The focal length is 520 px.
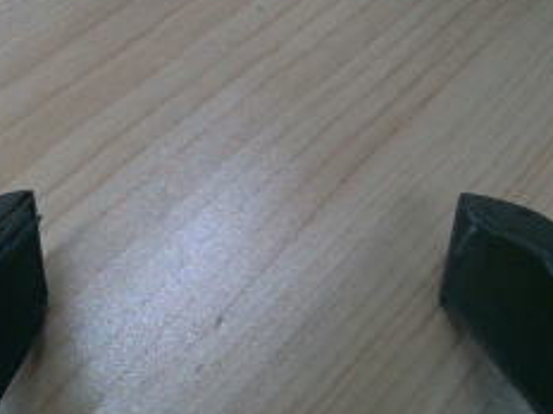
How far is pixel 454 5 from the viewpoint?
5.86 inches

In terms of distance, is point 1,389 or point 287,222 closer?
point 1,389

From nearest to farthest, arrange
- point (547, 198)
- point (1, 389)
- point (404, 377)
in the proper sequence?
point (1, 389)
point (404, 377)
point (547, 198)

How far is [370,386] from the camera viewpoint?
0.323ft

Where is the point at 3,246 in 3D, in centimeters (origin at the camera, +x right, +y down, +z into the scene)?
(-4.2, 0.6, 7.4)

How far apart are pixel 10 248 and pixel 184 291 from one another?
3.7 cm

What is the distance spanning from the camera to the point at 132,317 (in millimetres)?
98

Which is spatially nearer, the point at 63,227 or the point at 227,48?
the point at 63,227

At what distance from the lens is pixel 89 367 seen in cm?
9.3

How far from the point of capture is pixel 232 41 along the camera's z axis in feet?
0.44

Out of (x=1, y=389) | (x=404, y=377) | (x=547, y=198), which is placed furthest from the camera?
(x=547, y=198)

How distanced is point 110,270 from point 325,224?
0.151ft

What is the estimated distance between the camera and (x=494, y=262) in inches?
3.01

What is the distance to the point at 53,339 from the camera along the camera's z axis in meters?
0.09

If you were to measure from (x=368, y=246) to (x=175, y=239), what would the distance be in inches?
1.60

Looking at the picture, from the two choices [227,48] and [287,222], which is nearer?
[287,222]

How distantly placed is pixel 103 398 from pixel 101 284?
0.073 ft

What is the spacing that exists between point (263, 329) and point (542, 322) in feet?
0.16

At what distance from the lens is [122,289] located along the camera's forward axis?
0.329ft

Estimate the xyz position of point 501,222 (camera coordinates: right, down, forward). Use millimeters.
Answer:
(31, 2, 77)

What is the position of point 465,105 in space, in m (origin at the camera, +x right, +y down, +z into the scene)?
(0.045, -0.024, 0.133)

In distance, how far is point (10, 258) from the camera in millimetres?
75
